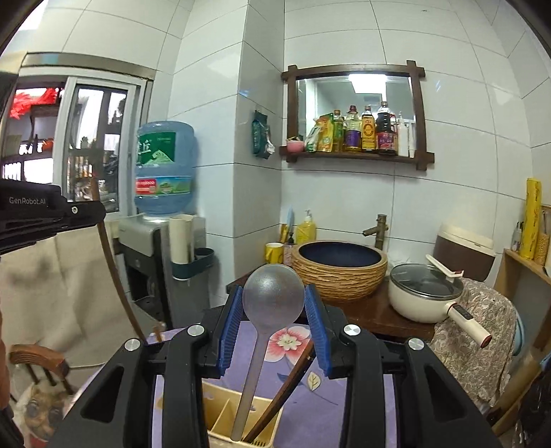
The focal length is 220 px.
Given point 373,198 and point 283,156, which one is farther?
point 283,156

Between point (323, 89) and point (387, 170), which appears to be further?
point (323, 89)

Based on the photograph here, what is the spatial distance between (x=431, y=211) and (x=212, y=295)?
1.14 m

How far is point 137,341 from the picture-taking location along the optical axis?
0.193ft

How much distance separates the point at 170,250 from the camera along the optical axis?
0.74 m

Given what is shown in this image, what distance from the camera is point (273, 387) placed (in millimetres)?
355

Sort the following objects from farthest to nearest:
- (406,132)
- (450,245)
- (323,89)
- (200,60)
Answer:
1. (323,89)
2. (200,60)
3. (406,132)
4. (450,245)

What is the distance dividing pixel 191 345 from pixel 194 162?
97.5 centimetres

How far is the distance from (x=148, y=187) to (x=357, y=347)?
87.7 centimetres

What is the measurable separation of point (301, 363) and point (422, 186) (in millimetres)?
987

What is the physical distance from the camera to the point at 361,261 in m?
0.89

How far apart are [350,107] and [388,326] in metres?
0.93

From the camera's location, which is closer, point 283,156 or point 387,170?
point 387,170

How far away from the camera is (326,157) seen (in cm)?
103.6

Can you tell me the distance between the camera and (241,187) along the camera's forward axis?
0.89 meters

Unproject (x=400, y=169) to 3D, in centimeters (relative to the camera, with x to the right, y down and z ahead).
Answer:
(58.9, -26.4, 89.0)

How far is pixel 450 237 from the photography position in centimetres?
64.8

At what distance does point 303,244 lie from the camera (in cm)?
94.5

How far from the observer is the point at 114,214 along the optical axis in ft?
2.78

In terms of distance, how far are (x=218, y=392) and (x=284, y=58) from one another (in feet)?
4.88

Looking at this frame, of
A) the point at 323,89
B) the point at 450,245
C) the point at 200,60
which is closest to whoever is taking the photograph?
the point at 450,245

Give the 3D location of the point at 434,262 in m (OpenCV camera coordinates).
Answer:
(0.526, 0.120, 0.573)

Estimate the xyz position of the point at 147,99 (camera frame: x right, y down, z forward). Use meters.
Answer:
(-0.667, -0.662, 0.866)
